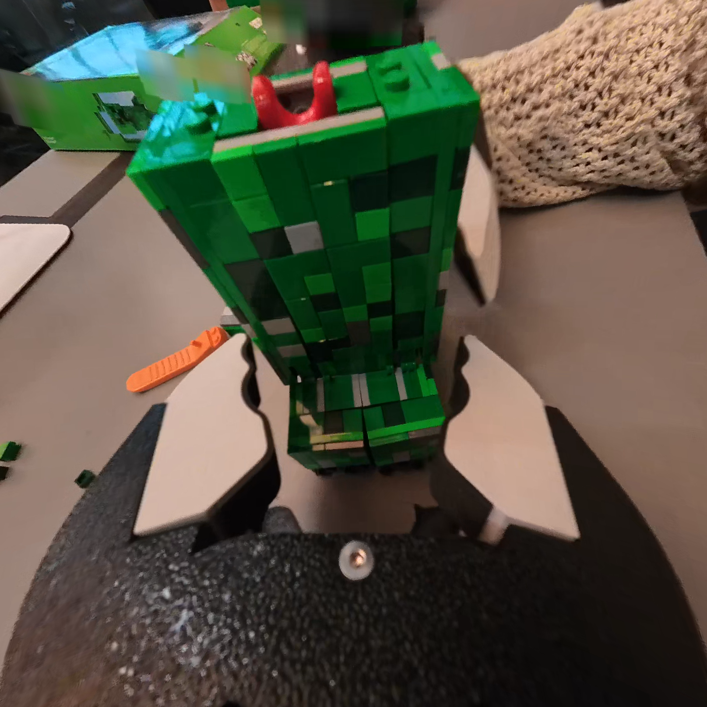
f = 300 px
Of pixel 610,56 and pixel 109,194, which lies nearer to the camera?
That's pixel 610,56.
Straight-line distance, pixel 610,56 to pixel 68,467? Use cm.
The distance is about 42 cm.
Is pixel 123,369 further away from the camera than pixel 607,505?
Yep.
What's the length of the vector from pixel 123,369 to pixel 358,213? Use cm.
Roughly 23 cm.
